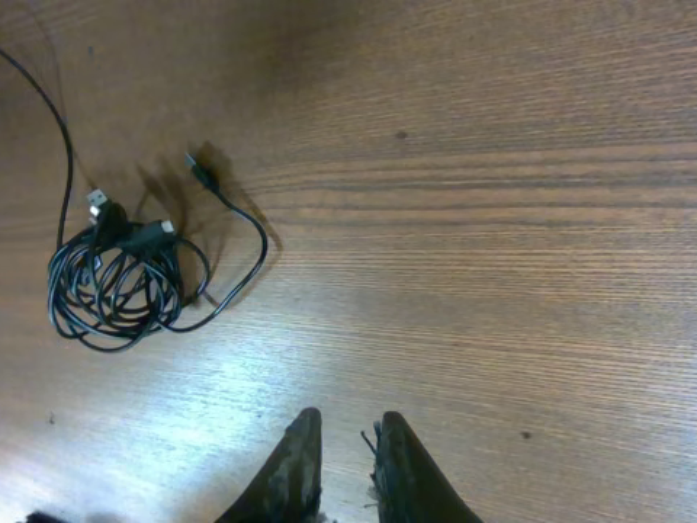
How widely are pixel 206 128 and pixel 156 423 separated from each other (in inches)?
10.29

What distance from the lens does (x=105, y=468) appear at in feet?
1.540

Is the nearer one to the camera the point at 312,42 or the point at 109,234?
the point at 312,42

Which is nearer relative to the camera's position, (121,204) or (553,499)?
(553,499)

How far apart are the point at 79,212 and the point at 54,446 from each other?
10.77 inches

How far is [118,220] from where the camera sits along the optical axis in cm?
34.1

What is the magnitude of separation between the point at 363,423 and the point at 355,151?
0.573 ft

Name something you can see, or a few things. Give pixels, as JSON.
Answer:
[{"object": "cables", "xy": [112, 284]}, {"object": "single thin strand", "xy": [23, 71]}]

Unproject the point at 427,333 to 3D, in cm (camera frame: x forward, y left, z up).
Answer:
(27.7, -4.7, -4.2)

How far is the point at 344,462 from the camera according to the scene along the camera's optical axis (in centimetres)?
32.5

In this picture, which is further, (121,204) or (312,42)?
(121,204)

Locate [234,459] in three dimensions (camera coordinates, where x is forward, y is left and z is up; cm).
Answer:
(37.7, 9.1, -15.9)

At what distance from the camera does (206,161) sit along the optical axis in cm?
33.0

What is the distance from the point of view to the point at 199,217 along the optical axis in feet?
1.124

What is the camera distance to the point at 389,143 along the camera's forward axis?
0.264 metres

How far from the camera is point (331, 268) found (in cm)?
29.9

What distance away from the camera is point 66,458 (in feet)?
1.641

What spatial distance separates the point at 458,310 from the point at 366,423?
10.4 cm
